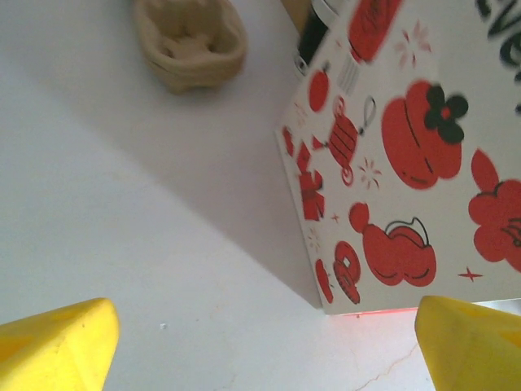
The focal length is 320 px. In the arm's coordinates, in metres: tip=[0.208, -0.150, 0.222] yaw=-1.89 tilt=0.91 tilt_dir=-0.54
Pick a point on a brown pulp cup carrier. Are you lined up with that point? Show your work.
Brown pulp cup carrier: at (192, 40)
Spot straight below the gripper: (202, 332)
Error right in the image ≈ -0.036 m
Error up in the image ≈ 0.302 m
Image right, in the arm's axes = (cos(yaw), sin(yaw)) = (cos(-1.89), sin(-1.89)) = (-0.314, -0.949)
Image up, in the arm's axes = (-sin(yaw), cos(yaw)) = (0.949, -0.314)
Move = error right * image right + error up * image up = -0.036 * (-0.314, -0.949) + 0.302 * (0.949, -0.314) = (0.298, -0.061) m
Goal = tip + move = (0.208, -0.150) + (0.298, -0.061) = (0.506, -0.211) m
Distance to move = sqrt(0.298^2 + (-0.061)^2) = 0.304 m
Lined up (within 0.02 m)? 0.304 >= 0.02, so no
